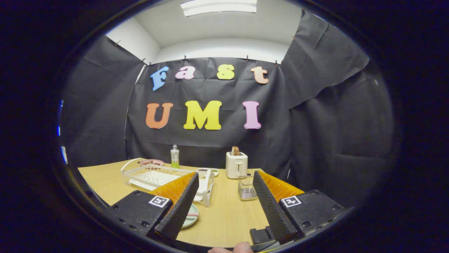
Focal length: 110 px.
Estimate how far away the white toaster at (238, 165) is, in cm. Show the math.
Real size ≈ 13.0 cm
Edge pixels: (225, 165), (247, 165)
Size in the image = 247 − 225 = 22 px
Distance from the camera = focal length × real size ÷ size in the image = 110 × 13.0 ÷ 22 = 65.0 cm
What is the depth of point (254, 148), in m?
0.974
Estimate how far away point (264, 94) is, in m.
1.022
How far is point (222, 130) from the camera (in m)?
0.967
